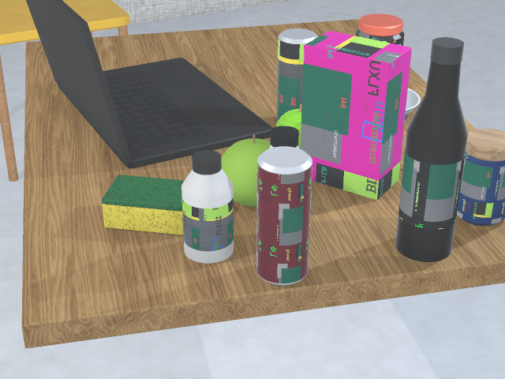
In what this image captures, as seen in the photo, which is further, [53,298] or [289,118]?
[289,118]

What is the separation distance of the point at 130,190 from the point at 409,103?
18.77 inches

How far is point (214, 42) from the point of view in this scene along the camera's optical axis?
1.496 metres

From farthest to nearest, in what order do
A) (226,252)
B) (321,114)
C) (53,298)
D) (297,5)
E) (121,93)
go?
(297,5), (121,93), (321,114), (226,252), (53,298)

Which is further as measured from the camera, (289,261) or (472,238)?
(472,238)

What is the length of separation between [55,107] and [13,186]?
1389 mm

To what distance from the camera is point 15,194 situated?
8.268ft

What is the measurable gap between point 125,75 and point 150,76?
3.8 centimetres

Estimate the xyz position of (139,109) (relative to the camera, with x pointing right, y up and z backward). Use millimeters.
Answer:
(-161, 114, -1212)

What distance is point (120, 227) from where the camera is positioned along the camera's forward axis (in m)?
0.949

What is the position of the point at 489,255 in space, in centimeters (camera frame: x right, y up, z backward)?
(25.3, -7.0, -91.0)

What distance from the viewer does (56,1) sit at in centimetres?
103.8

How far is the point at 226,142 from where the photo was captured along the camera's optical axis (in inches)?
44.42

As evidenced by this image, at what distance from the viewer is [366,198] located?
1.016 m

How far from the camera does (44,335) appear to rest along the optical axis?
2.674 ft

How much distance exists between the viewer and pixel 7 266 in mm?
2193

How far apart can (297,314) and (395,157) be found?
41.52 inches
